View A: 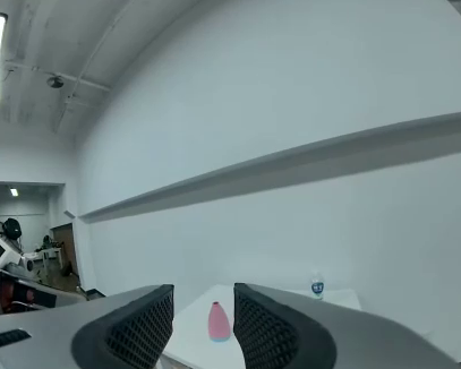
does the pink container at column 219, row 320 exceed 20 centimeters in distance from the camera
yes
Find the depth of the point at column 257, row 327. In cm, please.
approximately 7.8 centimeters
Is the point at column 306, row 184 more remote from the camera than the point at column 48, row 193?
no
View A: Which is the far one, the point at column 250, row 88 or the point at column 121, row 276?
the point at column 121, row 276
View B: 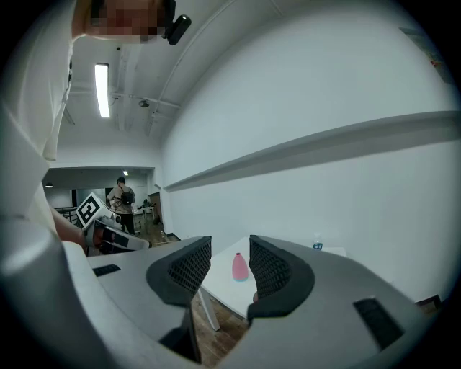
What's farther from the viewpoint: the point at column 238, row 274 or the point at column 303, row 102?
the point at column 303, row 102
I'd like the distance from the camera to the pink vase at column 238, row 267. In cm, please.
approximately 45.9 centimeters
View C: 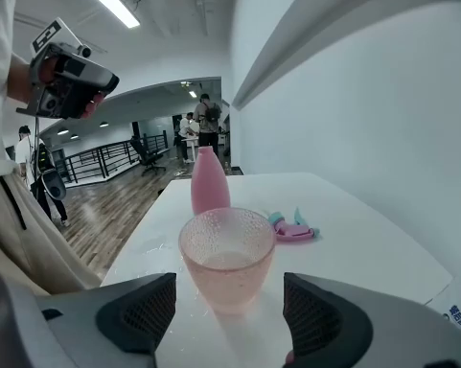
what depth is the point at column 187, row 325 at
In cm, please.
approximately 11.4 centimeters
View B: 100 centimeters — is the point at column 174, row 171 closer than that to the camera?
no
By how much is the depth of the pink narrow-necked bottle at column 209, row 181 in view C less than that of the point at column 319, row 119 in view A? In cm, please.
49.8 centimeters
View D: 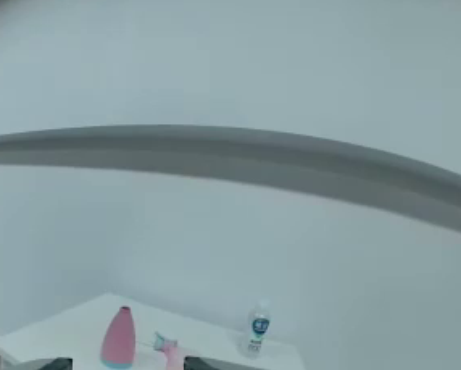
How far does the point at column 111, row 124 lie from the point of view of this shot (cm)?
approximately 96.1 centimeters
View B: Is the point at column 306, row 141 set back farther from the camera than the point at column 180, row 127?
no
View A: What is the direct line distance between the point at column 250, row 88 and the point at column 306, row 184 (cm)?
approximately 61.7 centimeters
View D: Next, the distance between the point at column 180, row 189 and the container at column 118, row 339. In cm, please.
approximately 68.8 centimeters
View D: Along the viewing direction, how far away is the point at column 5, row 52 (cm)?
approximately 118.6 centimeters
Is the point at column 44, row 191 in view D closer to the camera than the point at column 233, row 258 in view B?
no
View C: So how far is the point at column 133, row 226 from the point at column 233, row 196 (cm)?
approximately 171.7 centimeters
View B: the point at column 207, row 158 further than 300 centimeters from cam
no
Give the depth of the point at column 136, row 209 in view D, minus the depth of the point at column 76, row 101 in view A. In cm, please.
-79.4 centimeters
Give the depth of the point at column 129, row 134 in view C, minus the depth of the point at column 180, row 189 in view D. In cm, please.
343.3 centimeters
